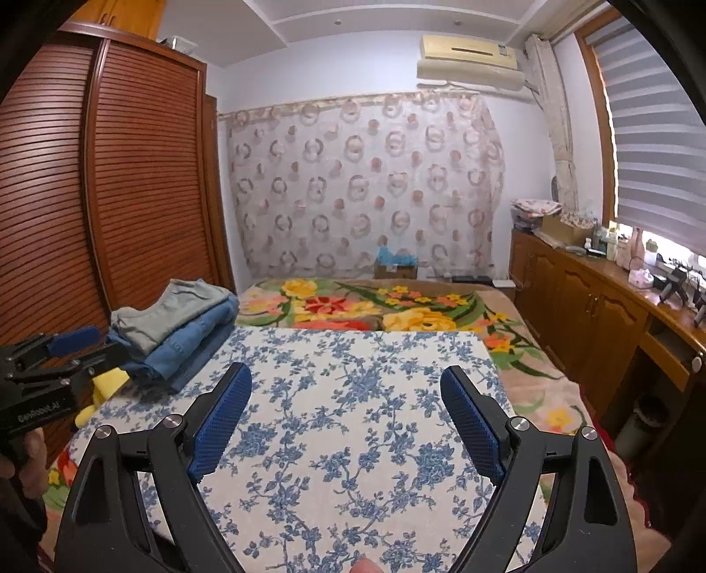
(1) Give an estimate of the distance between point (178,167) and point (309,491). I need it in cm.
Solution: roughly 136.7 cm
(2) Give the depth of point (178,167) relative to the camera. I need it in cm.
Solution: roughly 102.5 cm
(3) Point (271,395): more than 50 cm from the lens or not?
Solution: nope
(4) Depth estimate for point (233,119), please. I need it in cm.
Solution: roughly 192.9 cm
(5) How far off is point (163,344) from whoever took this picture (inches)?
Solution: roughly 14.5 in
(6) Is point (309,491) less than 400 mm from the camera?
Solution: yep
